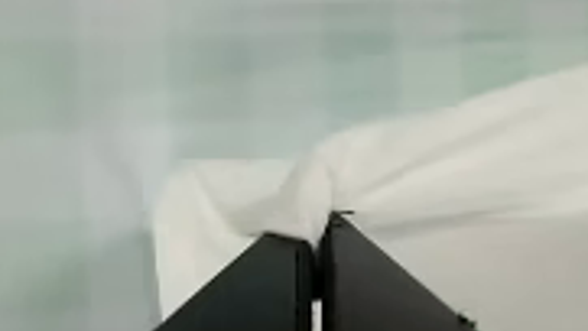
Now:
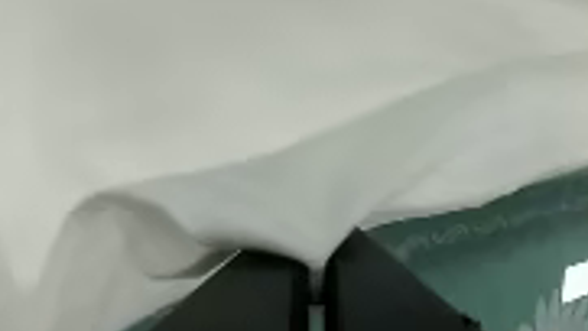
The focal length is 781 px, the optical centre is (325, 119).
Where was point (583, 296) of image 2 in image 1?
out of view
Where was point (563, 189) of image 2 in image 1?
out of view
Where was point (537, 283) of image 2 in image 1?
out of view
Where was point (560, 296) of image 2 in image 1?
out of view
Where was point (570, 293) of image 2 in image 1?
out of view
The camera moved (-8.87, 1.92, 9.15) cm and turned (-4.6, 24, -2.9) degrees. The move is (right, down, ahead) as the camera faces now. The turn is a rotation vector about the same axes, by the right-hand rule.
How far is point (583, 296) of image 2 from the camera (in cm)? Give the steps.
Match in image 1: out of view, so can't triangulate
Estimated depth ≈ 52.8 cm
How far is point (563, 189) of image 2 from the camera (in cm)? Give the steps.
Match in image 1: out of view, so can't triangulate
Estimated depth ≈ 49.0 cm
